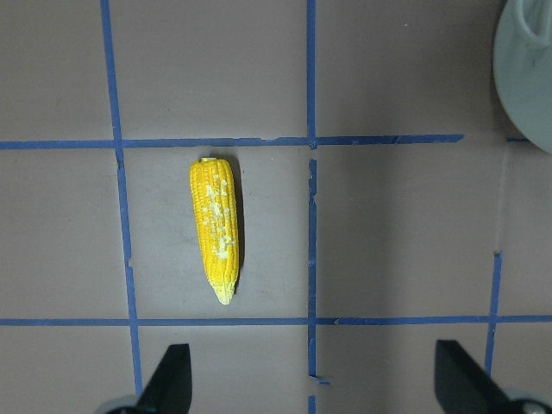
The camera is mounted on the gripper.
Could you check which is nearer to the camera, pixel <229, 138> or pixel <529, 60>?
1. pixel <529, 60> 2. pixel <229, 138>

1

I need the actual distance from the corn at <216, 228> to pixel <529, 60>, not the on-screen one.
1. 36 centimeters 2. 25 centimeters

1

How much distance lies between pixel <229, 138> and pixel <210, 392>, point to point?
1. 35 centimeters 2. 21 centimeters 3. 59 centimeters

1

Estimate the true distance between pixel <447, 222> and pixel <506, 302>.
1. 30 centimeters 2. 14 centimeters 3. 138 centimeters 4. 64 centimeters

2

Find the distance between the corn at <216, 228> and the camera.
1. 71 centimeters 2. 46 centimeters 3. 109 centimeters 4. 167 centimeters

2

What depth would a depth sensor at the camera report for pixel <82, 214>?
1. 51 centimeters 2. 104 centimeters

1

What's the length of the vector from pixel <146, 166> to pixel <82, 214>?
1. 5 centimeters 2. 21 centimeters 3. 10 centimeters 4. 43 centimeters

3

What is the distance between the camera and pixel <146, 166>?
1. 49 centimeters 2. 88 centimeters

1

